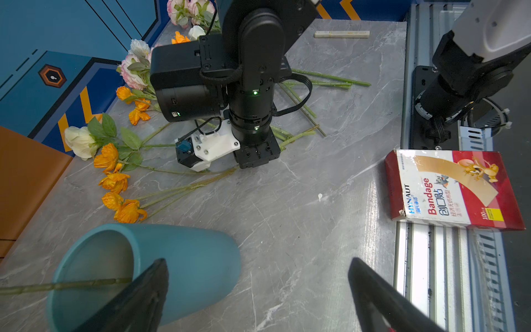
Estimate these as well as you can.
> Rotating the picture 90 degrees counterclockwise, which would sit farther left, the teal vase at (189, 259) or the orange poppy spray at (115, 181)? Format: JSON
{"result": "the orange poppy spray"}
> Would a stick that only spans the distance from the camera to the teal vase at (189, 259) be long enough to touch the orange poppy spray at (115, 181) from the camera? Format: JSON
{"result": "no"}
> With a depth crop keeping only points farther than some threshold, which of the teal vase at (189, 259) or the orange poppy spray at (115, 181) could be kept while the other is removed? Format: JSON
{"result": "the orange poppy spray"}
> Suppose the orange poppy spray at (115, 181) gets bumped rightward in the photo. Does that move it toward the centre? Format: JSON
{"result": "yes"}
